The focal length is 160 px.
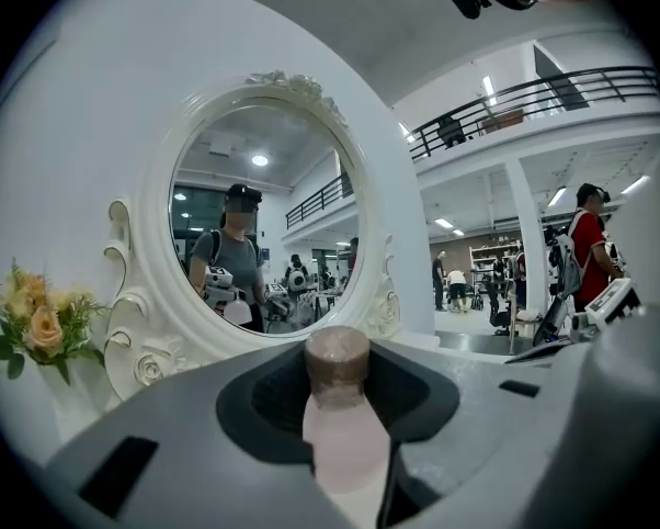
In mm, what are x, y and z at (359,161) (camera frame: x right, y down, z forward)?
(85, -300, 433)

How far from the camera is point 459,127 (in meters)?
1.92

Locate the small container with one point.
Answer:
(341, 423)

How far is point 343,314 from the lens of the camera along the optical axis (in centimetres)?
36.6

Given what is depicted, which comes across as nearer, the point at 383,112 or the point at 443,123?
the point at 383,112

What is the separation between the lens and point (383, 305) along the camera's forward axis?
43.6 centimetres

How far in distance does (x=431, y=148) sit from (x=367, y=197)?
10.254 feet

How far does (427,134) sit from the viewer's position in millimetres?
2326

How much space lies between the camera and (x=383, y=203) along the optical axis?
505mm

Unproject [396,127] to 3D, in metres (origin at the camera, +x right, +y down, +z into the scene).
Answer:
(0.408, -0.842, 0.803)

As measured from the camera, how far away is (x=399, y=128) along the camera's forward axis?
85.0 cm

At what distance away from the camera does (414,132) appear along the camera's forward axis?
246.8cm

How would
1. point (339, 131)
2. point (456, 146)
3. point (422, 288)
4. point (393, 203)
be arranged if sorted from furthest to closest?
point (456, 146), point (422, 288), point (393, 203), point (339, 131)

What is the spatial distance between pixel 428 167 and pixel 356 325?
9.570 ft

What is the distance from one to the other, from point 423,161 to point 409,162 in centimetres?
210.0

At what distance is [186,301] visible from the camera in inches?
7.05

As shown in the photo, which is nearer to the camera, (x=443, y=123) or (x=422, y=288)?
(x=422, y=288)

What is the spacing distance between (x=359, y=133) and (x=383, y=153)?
0.516 feet
